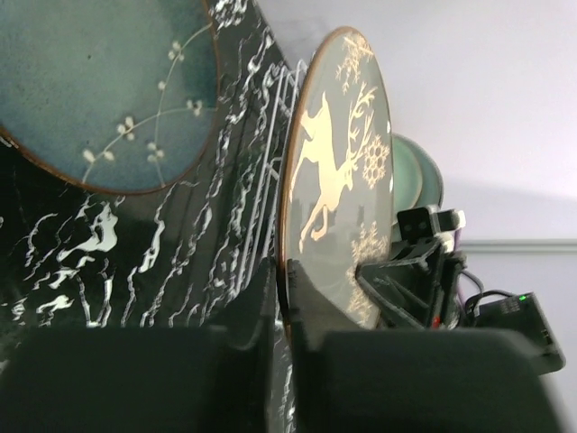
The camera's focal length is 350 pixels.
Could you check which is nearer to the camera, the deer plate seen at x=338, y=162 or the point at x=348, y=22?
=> deer plate seen at x=338, y=162
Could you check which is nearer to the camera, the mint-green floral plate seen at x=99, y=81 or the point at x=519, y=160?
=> mint-green floral plate seen at x=99, y=81
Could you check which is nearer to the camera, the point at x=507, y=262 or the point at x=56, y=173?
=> point at x=56, y=173
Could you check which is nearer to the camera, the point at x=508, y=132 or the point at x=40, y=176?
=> point at x=40, y=176
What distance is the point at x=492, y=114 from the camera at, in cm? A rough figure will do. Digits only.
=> 61
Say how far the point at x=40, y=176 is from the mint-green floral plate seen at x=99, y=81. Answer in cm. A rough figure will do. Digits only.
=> 8
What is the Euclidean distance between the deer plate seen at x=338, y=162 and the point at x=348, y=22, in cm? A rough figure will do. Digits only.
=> 40
